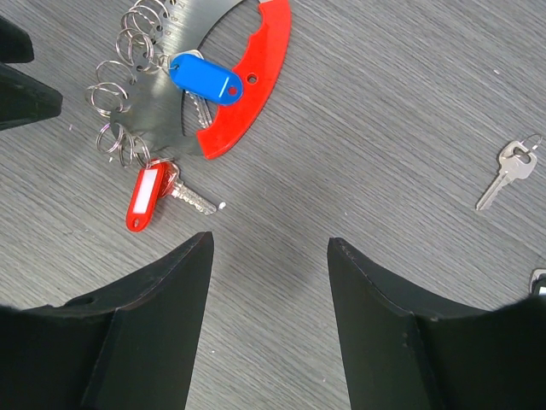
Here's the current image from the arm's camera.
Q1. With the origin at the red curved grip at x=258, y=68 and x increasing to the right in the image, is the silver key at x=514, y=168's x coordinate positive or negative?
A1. positive

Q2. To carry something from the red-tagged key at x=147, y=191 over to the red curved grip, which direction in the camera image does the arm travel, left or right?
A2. right

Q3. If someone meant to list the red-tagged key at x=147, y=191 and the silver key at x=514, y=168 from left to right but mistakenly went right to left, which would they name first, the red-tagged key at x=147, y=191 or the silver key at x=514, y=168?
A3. the silver key

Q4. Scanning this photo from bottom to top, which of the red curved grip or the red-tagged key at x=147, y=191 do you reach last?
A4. the red curved grip

